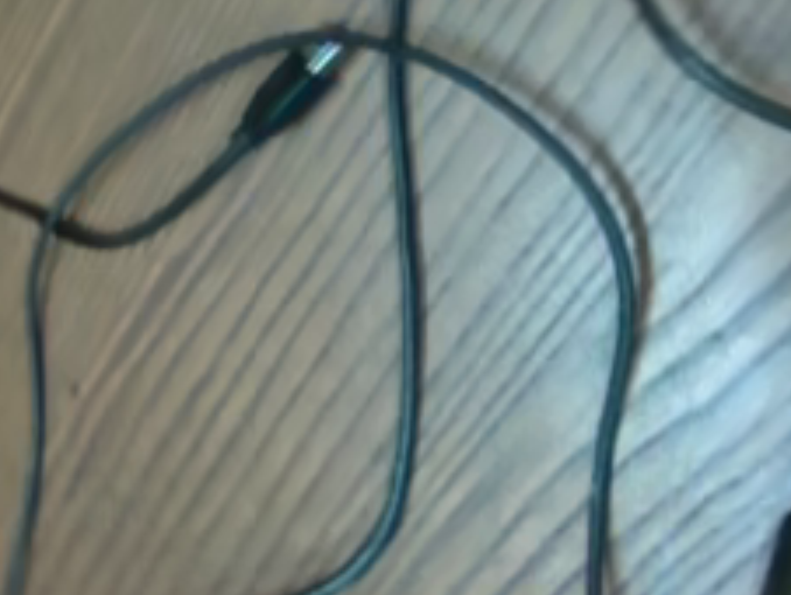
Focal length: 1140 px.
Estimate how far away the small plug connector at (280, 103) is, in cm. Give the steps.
Real span ≈ 4.1 cm
Opposite edges: (246, 142), (334, 43)
Span in the image = √((334 - 246)² + (142 - 43)²) = 132 px
Distance from the camera = focal length · real span / span in the image = 1140 · 4.1 / 132 = 35.4 cm
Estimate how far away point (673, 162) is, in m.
0.287
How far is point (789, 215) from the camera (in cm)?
27.3
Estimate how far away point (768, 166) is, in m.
0.275
